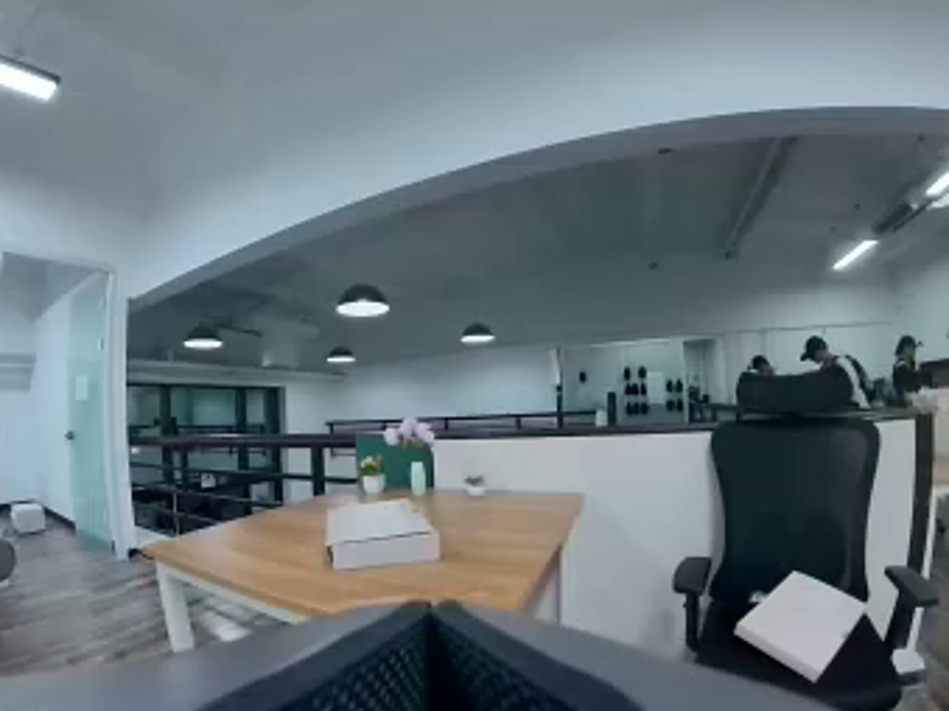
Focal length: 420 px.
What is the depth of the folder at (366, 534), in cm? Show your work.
Physical size ≈ 23.8 cm
Endpoints: (325, 539), (431, 528)
Size in pixels = √((431 - 325)² + (539 - 528)²) = 107 px
Depth = focal length × physical size / size in pixels = 420 × 23.8 / 107 = 93.4 cm
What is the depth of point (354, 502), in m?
1.535
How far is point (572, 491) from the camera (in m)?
1.480
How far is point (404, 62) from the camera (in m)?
1.855
